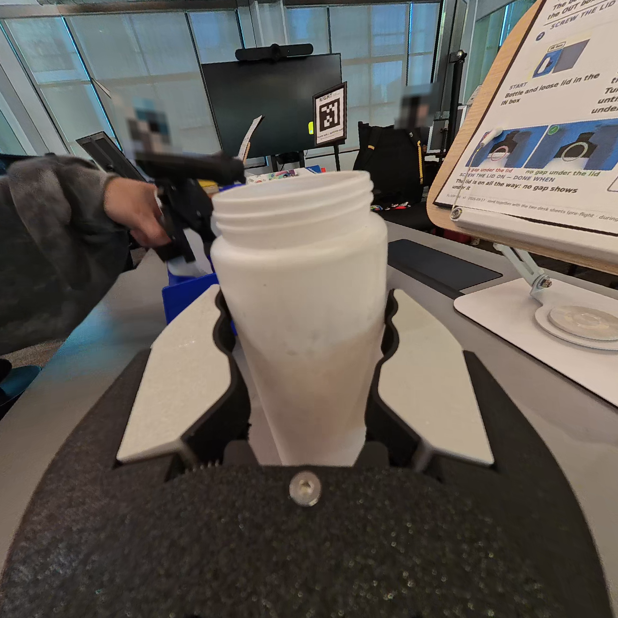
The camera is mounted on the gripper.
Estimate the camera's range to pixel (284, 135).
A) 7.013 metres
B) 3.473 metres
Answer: B)
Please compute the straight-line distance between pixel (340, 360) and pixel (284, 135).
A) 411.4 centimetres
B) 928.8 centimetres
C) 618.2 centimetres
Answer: A)
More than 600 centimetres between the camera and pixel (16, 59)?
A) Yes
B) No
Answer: B)
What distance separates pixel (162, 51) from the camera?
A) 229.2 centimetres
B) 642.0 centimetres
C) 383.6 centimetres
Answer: C)
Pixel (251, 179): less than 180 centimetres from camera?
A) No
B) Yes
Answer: B)
